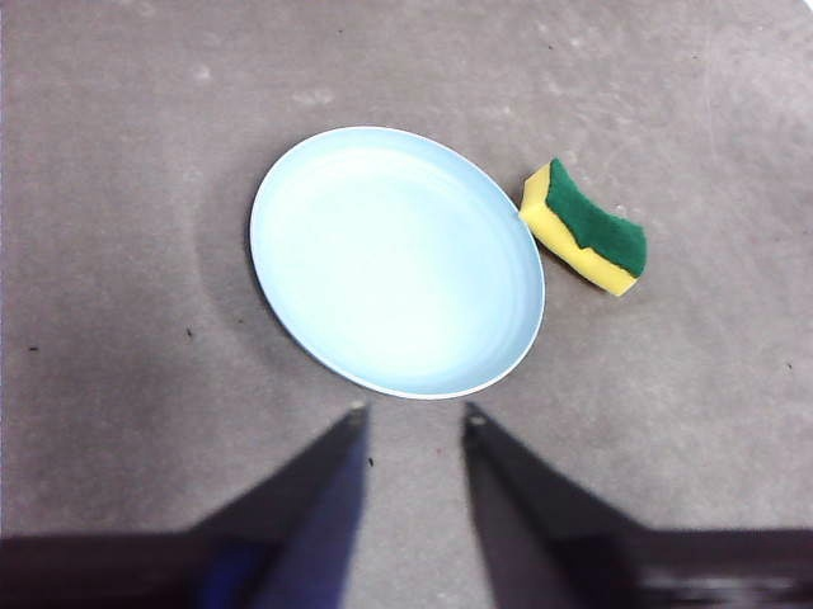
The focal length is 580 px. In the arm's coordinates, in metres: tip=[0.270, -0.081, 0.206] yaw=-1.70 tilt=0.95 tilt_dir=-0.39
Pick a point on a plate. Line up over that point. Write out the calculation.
Plate: pixel (396, 259)
Going straight down, the gripper lands at: (285, 551)
Offset right in the picture ≈ 0.052 m
Offset up in the picture ≈ 0.186 m
Picture right, in the arm's axes = (cos(yaw), sin(yaw)) = (cos(-1.70), sin(-1.70)) = (-0.129, -0.992)
Picture up, in the arm's axes = (-sin(yaw), cos(yaw)) = (0.992, -0.129)
Move = offset right * picture right + offset up * picture up = 0.052 * (-0.129, -0.992) + 0.186 * (0.992, -0.129) = (0.178, -0.076) m
Target = tip + move = (0.270, -0.081) + (0.178, -0.076) = (0.448, -0.157) m
Distance to move = sqrt(0.178^2 + (-0.076)^2) = 0.194 m
Lined up to begin with (within 0.02 m)? 0.194 >= 0.02, so no
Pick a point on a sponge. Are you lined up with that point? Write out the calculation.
Sponge: pixel (597, 241)
Going straight down, the gripper lands at: (285, 551)
Offset right in the picture ≈ 0.204 m
Offset up in the picture ≈ 0.222 m
Picture right, in the arm's axes = (cos(yaw), sin(yaw)) = (cos(-1.70), sin(-1.70)) = (-0.129, -0.992)
Picture up, in the arm's axes = (-sin(yaw), cos(yaw)) = (0.992, -0.129)
Move = offset right * picture right + offset up * picture up = 0.204 * (-0.129, -0.992) + 0.222 * (0.992, -0.129) = (0.194, -0.231) m
Target = tip + move = (0.270, -0.081) + (0.194, -0.231) = (0.464, -0.312) m
Distance to move = sqrt(0.194^2 + (-0.231)^2) = 0.302 m
Lined up (within 0.02 m)? 0.302 >= 0.02, so no
